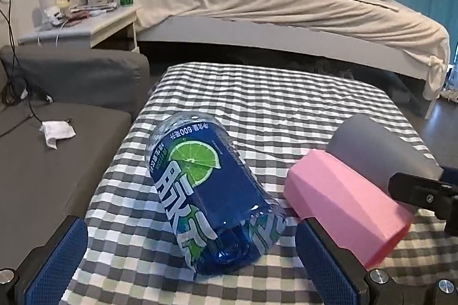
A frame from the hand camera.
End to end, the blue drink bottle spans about 12.0 cm.
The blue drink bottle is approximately 6.0 cm in width.
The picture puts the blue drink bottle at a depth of 14.2 cm.
